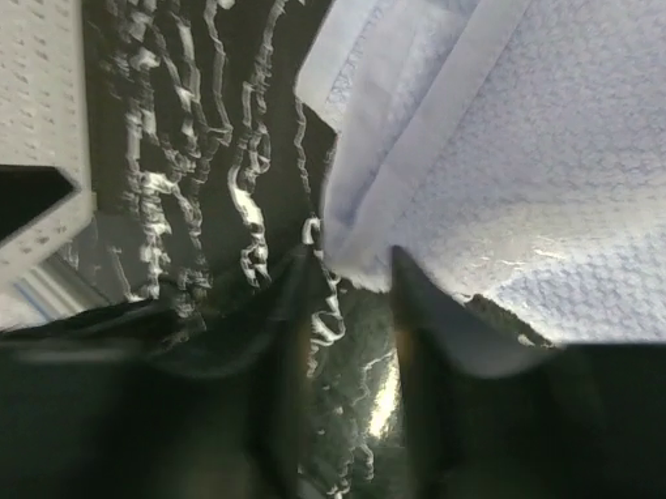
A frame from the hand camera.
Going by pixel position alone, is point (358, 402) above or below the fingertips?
Below.
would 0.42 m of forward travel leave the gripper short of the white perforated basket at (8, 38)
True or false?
False.
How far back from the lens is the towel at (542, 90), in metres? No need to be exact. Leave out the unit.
0.16
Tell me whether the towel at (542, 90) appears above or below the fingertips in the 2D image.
Above.
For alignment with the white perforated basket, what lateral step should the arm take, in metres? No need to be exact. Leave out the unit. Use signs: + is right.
-0.23
